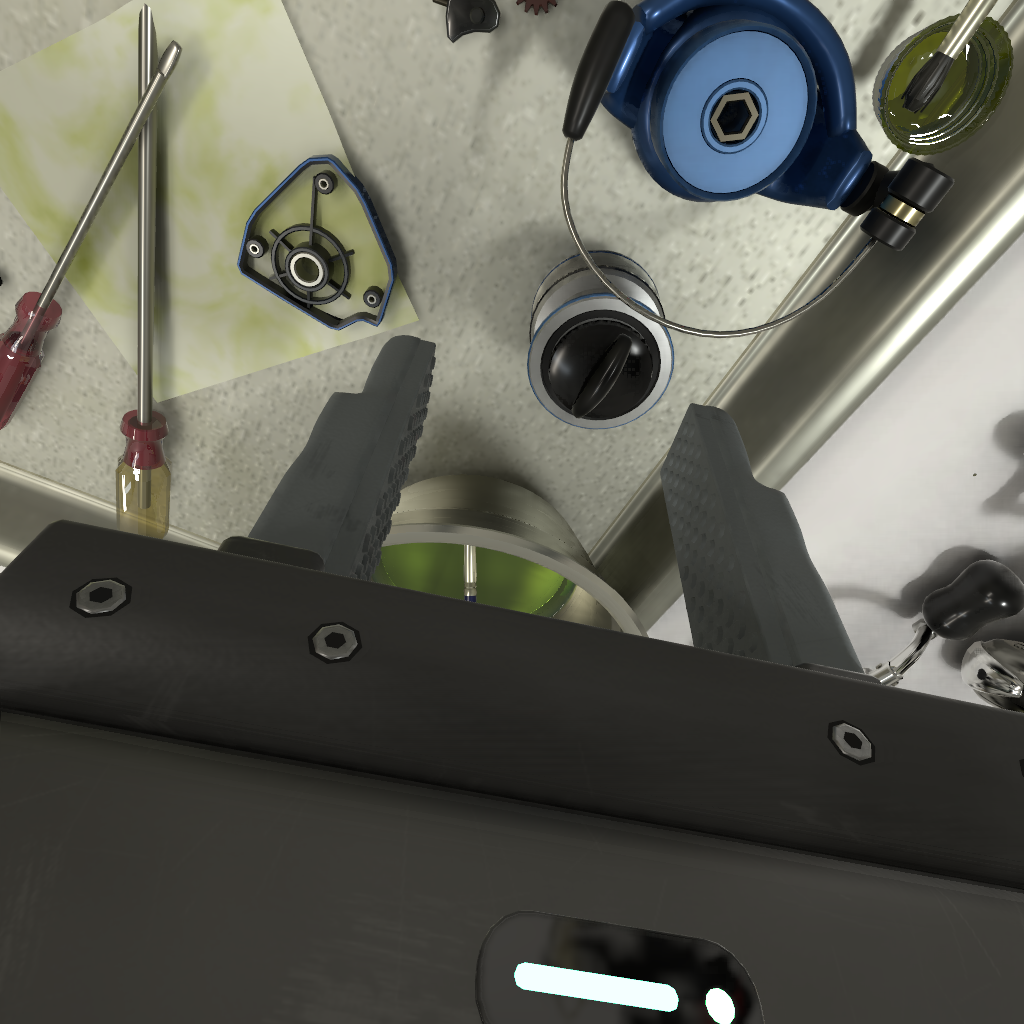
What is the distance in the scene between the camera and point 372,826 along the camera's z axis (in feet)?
0.156

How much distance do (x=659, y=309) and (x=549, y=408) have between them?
4.1 centimetres

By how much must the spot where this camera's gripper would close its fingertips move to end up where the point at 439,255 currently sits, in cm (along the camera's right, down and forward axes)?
(-3.1, -5.2, 4.3)

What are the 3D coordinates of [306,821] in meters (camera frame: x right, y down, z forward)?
(-0.015, 0.022, 0.047)

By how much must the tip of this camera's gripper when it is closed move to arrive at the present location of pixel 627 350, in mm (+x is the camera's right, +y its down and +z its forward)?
(18, -16, 9)

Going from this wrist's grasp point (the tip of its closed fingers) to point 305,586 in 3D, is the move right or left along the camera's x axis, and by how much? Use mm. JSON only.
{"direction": "left", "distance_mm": 30}

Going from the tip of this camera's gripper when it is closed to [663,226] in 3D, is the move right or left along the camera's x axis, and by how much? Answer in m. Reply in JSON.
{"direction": "right", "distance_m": 0.033}

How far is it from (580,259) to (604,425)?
0.155 feet

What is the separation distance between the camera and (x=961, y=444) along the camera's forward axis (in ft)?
0.734

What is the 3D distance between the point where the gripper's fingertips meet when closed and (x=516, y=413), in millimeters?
75

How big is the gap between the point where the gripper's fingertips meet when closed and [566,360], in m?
0.022

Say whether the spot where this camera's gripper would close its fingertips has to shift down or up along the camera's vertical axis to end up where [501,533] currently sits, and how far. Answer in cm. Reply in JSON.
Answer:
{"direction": "down", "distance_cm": 2.9}

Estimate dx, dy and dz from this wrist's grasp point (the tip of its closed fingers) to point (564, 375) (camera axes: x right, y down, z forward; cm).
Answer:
(0.4, -1.2, 1.8)

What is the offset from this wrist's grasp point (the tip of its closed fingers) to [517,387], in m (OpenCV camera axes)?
(-0.008, -0.018, 0.067)

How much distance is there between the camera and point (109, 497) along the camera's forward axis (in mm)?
259

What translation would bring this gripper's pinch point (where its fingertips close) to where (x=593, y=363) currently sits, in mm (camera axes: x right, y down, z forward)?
(11, -14, 15)

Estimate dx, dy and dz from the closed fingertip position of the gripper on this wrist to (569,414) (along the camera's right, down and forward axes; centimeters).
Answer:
(0.6, -0.3, 3.0)

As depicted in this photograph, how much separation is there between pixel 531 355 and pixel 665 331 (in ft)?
0.112

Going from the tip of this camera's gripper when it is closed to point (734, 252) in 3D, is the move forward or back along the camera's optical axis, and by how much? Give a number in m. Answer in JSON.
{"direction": "forward", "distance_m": 0.037}

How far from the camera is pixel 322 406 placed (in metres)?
0.227
